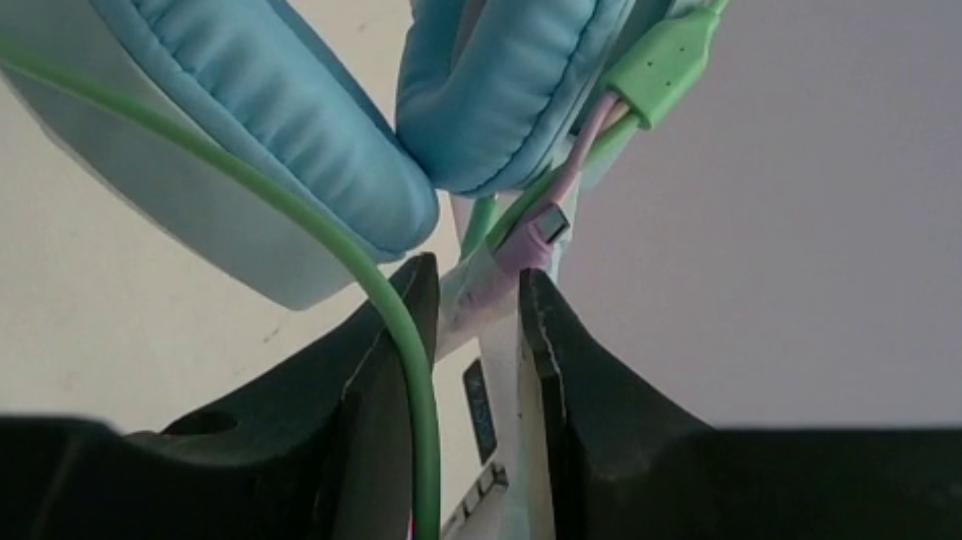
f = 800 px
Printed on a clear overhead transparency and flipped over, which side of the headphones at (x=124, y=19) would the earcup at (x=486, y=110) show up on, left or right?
Left.
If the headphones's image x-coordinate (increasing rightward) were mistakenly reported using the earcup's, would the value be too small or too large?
Too large.
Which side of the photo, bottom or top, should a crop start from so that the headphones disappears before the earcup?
Top.
